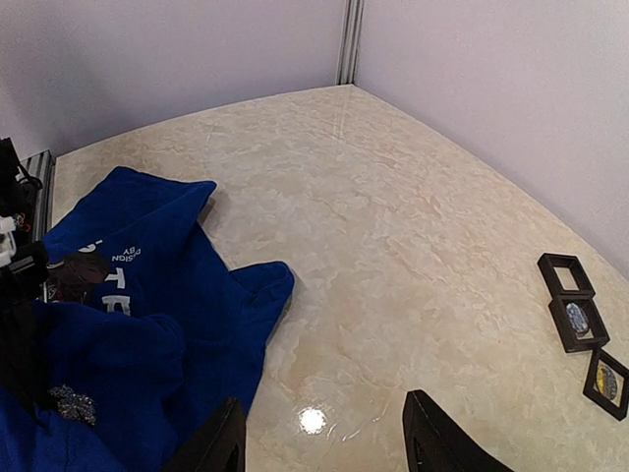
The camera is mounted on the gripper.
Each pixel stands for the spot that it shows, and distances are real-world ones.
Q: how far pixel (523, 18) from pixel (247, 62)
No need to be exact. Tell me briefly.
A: The straight-line distance between pixel (523, 18) and pixel (247, 62) is 56cm.
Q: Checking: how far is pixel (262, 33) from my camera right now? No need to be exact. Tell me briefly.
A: From the lens, pixel (262, 33) is about 63cm away.
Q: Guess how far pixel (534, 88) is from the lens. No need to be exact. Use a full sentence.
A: Relative to the camera, pixel (534, 88) sits at a depth of 44cm.
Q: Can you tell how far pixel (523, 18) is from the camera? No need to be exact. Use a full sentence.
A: Seen from the camera, pixel (523, 18) lies at a depth of 40cm.
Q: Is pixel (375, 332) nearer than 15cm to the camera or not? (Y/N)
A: N.
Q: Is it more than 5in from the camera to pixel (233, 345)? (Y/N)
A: Y.
